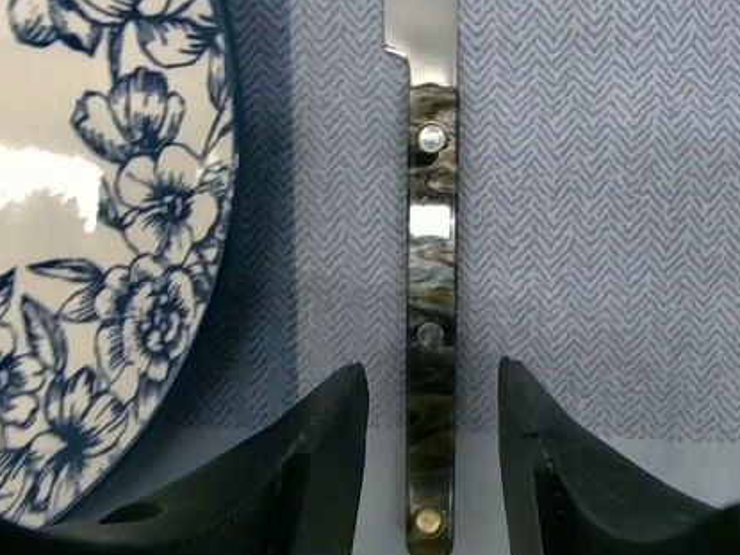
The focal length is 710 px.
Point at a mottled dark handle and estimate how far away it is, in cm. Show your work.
Location: (430, 277)
Edge pixels: (408, 323), (455, 324)
Size in the image = sqrt((455 - 408)^2 + (324 - 323)^2) = 47 px
Actual size: about 1.1 cm
Depth = focal length * actual size / size in the image = 710 * 1.1 / 47 = 16.6 cm
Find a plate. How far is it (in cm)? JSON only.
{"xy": [57, 125], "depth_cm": 15.9}
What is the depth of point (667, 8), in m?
0.166
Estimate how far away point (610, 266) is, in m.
0.173
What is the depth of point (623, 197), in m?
0.171
